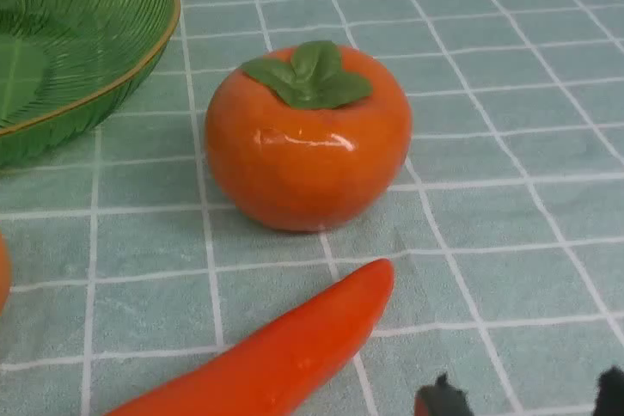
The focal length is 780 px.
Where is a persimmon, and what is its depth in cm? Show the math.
Position in the image: (307, 143)
Edges: (211, 172), (408, 103)
Size in the image = sqrt((408 - 211)^2 + (172 - 103)^2) = 209 px
Real size ≈ 8.4 cm
Distance = focal length * real size / size in the image = 780 * 8.4 / 209 = 31.3 cm
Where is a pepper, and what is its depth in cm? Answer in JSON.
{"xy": [224, 403], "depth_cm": 23.1}
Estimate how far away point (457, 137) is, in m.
0.377
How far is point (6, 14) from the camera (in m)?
0.476
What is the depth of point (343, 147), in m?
0.288
